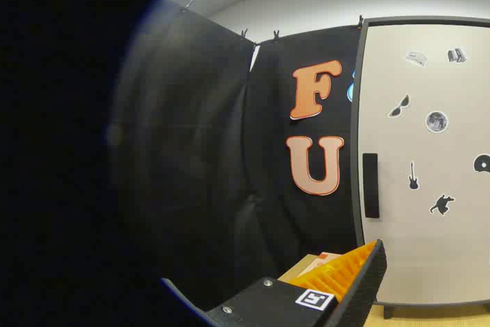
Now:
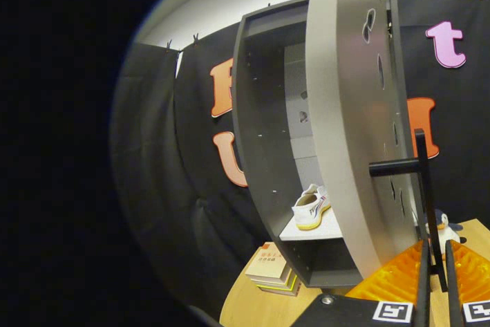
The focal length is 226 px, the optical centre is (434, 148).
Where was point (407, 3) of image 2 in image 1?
out of view
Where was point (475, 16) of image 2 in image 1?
out of view
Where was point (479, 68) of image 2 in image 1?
out of view
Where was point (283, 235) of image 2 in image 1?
hidden
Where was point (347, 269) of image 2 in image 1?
hidden
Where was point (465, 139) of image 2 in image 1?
out of view
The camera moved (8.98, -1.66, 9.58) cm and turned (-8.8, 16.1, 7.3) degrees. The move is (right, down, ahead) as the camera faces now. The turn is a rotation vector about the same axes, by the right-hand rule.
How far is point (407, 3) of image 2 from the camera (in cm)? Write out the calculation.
In image 1: out of view, so can't triangulate
Estimated depth: about 83.3 cm
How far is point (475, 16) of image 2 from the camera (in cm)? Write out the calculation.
In image 1: out of view, so can't triangulate
Estimated depth: about 93.3 cm
